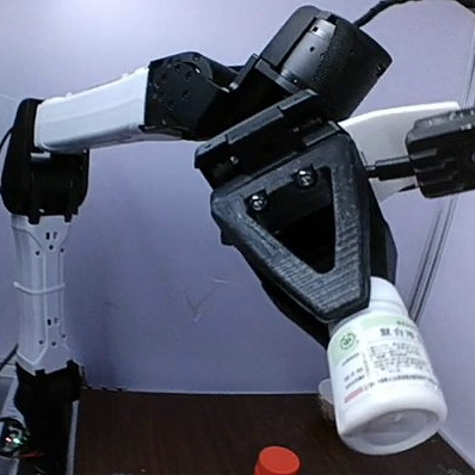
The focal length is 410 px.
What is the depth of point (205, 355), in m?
0.803
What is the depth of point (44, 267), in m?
0.412
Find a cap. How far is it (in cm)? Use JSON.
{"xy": [278, 464], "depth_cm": 46.2}
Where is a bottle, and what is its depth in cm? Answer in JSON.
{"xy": [389, 405], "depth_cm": 9.4}
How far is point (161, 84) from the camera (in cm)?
26.7
